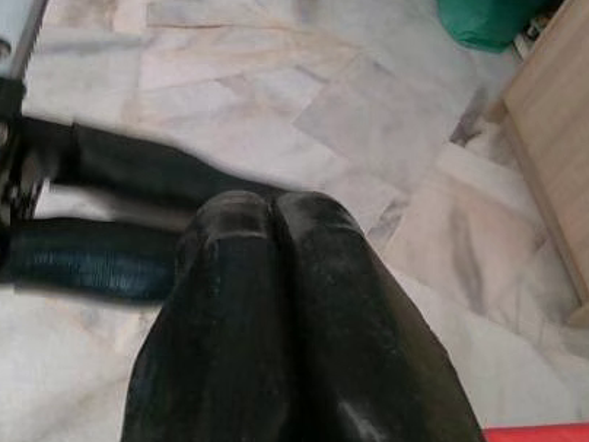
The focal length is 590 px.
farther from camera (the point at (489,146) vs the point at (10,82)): the point at (489,146)
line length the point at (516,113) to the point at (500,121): 10 centimetres
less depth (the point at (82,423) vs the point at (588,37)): the point at (82,423)
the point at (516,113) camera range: 136 centimetres
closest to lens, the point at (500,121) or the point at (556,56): the point at (556,56)
